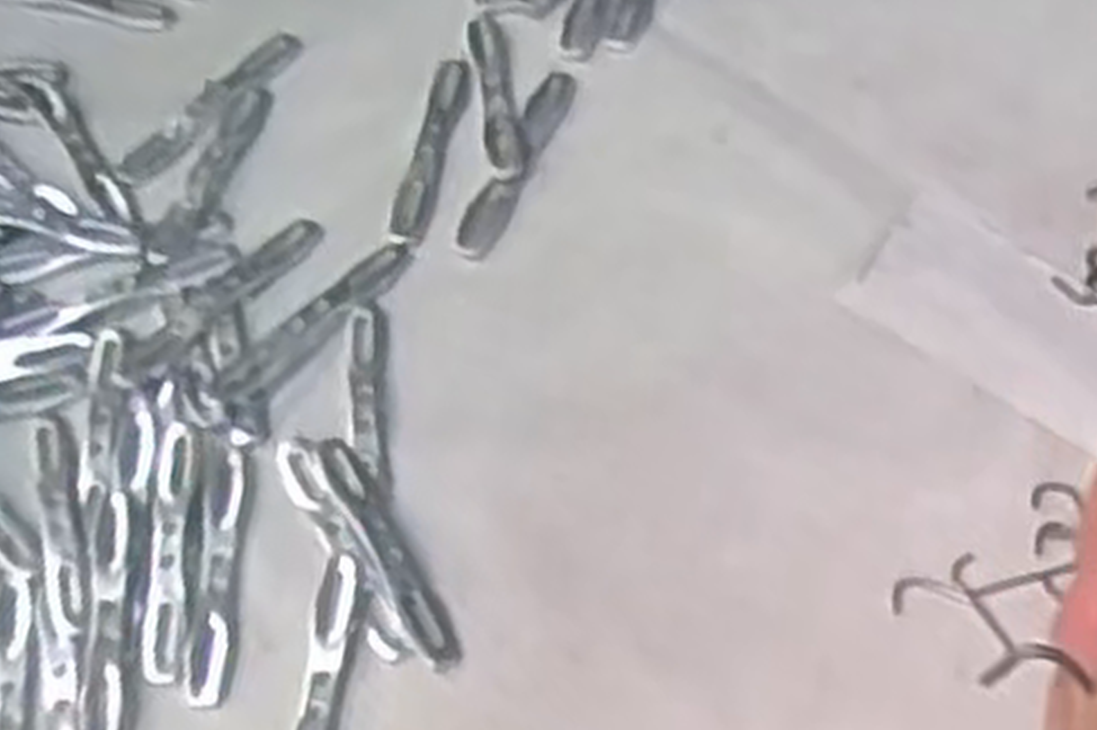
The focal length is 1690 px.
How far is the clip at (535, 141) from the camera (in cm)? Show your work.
Edges: (568, 73), (465, 257)
Physical span ~ 5.9 cm
Span in the image = sqrt((568 - 465)**2 + (257 - 73)**2) = 211 px
Distance from the camera = focal length * physical span / span in the image = 1690 * 5.9 / 211 = 47.3 cm
